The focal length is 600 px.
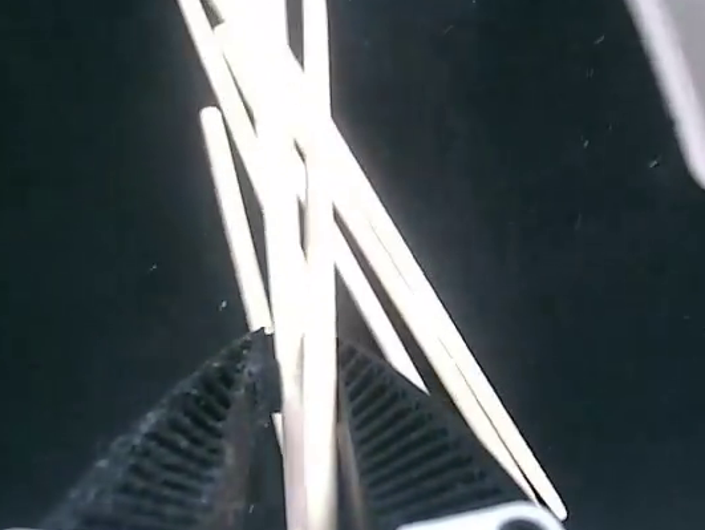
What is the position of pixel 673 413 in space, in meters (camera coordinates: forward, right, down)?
(0.195, 0.105, 0.049)

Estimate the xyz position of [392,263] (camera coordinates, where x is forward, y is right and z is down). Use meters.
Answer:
(0.175, 0.012, 0.000)

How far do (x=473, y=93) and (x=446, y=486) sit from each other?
0.404 ft

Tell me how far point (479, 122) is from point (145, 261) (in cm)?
10.3

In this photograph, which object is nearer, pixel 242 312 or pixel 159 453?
pixel 159 453

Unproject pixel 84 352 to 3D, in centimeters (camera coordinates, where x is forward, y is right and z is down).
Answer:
(16.2, -7.2, 2.4)

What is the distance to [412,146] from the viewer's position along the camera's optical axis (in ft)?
0.57

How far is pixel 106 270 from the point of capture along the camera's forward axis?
0.529ft

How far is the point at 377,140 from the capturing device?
17.2 centimetres

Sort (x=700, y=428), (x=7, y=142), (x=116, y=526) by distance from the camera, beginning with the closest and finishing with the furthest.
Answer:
(x=116, y=526) < (x=7, y=142) < (x=700, y=428)

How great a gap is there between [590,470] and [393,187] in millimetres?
111

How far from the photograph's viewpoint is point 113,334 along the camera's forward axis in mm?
163

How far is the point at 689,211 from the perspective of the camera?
192mm

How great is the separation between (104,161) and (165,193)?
0.02 metres

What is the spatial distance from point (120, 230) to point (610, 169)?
5.73 inches

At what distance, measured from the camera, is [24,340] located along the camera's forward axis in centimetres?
15.9

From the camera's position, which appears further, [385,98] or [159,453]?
[385,98]

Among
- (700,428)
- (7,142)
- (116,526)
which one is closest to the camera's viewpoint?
(116,526)

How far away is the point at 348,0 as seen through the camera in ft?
0.55

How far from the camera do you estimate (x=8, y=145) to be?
15.5 cm

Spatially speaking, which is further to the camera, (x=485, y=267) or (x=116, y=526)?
(x=485, y=267)

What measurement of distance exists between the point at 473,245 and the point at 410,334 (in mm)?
33

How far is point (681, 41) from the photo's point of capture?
18.3 cm
